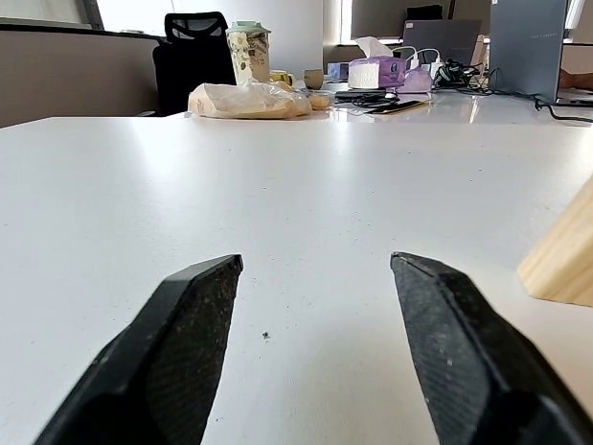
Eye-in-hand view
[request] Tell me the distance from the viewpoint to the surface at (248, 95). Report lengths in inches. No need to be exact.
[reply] 20 inches
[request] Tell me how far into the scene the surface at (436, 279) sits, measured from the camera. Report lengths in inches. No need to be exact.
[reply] 3 inches
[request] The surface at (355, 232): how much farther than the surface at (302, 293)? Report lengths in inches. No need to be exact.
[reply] 2 inches
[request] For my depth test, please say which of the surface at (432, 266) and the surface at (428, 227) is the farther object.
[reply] the surface at (428, 227)
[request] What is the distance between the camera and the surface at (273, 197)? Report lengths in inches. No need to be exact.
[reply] 9 inches
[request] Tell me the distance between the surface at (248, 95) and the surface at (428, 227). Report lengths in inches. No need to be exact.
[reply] 17 inches
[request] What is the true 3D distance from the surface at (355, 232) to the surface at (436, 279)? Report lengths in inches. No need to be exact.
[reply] 4 inches
